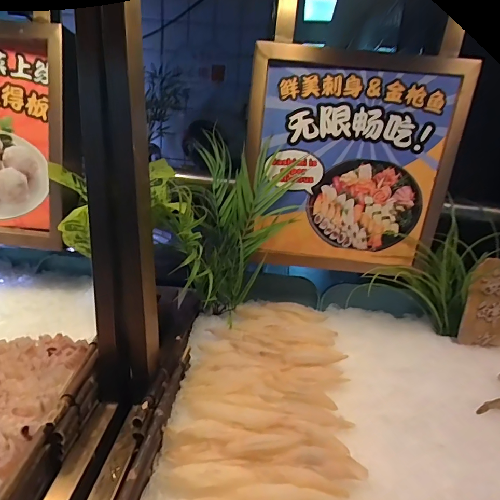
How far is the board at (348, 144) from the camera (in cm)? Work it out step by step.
Endpoints: (244, 154), (457, 154)
True size ≈ 36.3 cm
Size in the image = 457 − 244 = 213 px
Focal length ≈ 380 px
Distance from the camera = focal length × true size ÷ size in the image = 380 × 36.3 ÷ 213 = 64.8 cm
